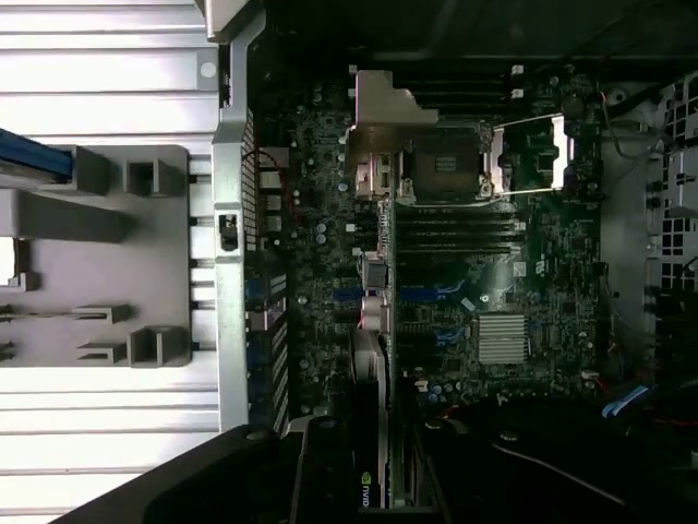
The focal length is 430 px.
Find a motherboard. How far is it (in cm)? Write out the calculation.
Location: (495, 281)
Endpoints: (285, 249), (599, 237)
Size in pixels = √((599 − 285)² + (249 − 237)²) = 314 px
Real size ≈ 28.3 cm
Distance = focal length × real size / size in pixels = 430 × 28.3 / 314 = 38.8 cm
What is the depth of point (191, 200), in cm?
40.1
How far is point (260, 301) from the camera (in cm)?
27.8
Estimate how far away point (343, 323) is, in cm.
38.7
